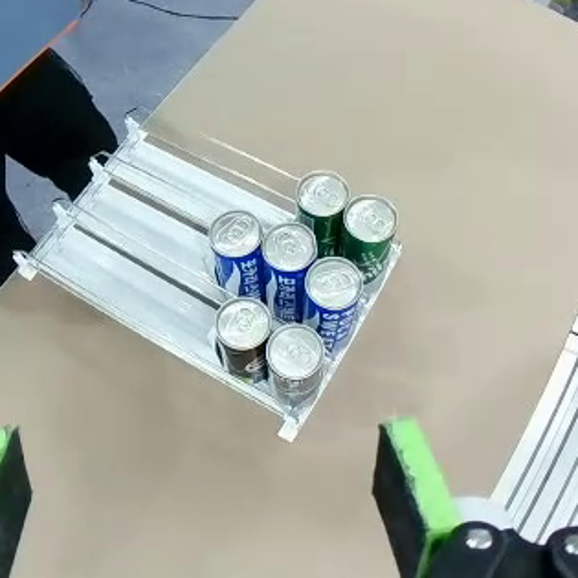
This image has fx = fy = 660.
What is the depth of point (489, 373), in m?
0.660
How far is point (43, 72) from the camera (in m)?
1.002
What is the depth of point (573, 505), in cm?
68.8
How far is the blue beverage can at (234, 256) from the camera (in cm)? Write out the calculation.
Physical span ≈ 4.3 cm
Endpoints: (215, 259), (261, 254)
Span in the image = √((261 - 215)² + (259 - 254)²) = 46 px
Distance = focal length · physical span / span in the image = 660 · 4.3 / 46 = 61.7 cm
